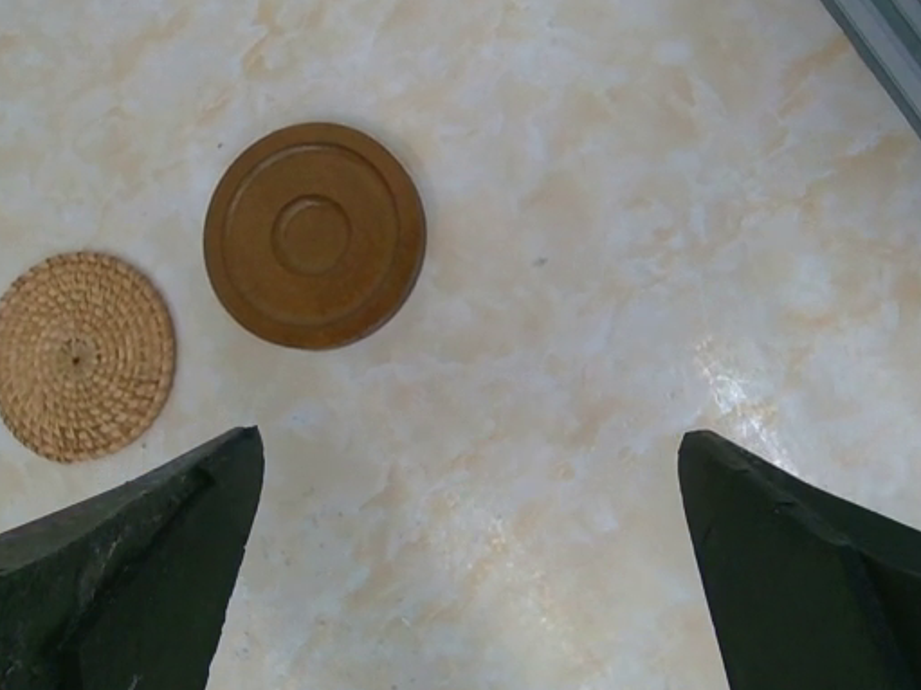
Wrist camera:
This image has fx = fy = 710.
Quick sanity check: is the woven coaster at x=82, y=343 closer than 10 centimeters to the end effector tips? Yes or no?
no
Are the gripper fingertips closer than 47 centimeters to the dark brown coaster at x=314, y=229? Yes or no?
yes
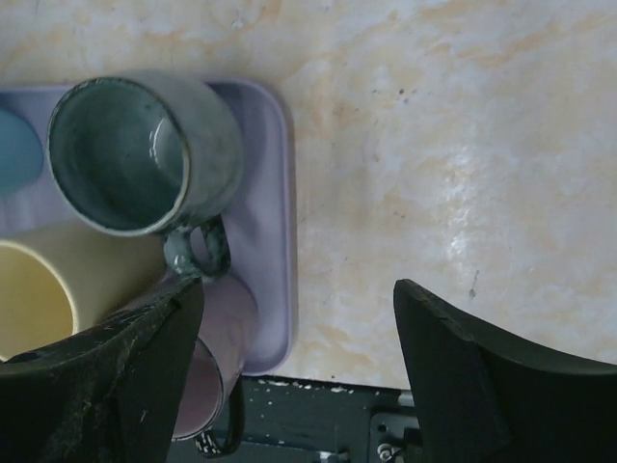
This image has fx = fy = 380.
Quick sanity check: is the light-blue cup closer than 10 centimeters to the end effector tips? Yes or no?
no
Are the gripper fingertips closer than 5.6 centimeters to the lavender tray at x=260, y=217? Yes or no?
no
